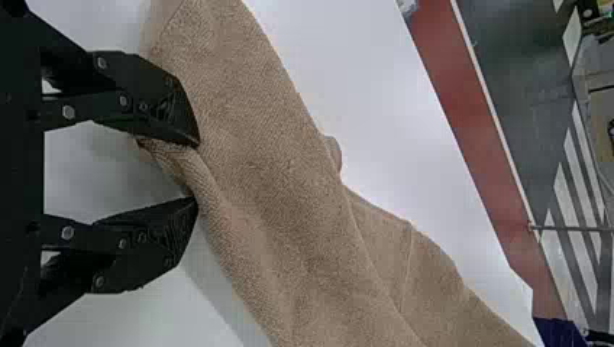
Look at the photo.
Depth to the spot at (x=175, y=269), please. -> 199 mm.
Distance from camera to the spot at (x=283, y=223): does it exceed 300 mm? -> Nope.
Which is farther away in this picture, the spot at (x=409, y=180) or the spot at (x=286, y=291)? -> The spot at (x=409, y=180).
Say whether the spot at (x=164, y=291) sits closer to the lens than the spot at (x=456, y=18) does. -> Yep.
Depth to the spot at (x=203, y=219), please. -> 214 mm.
